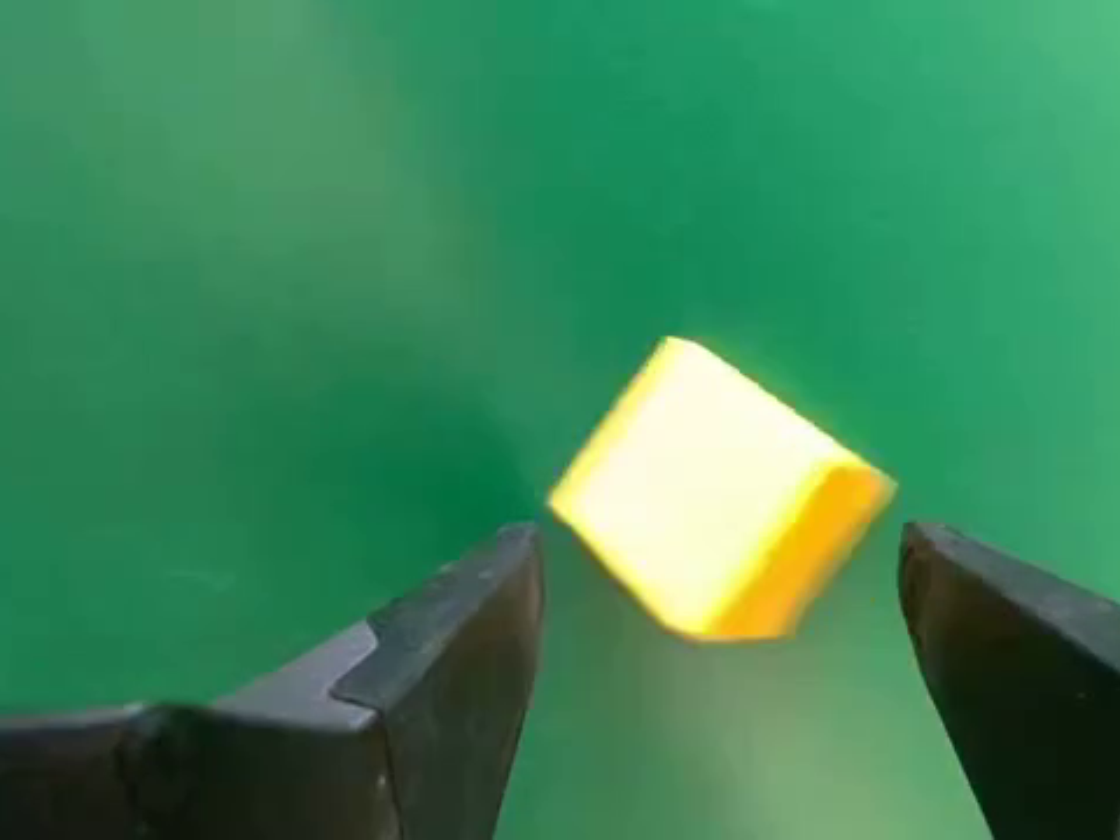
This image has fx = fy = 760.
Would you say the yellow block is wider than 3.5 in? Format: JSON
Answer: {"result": false}
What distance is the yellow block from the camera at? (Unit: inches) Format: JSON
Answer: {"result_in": 4.0}
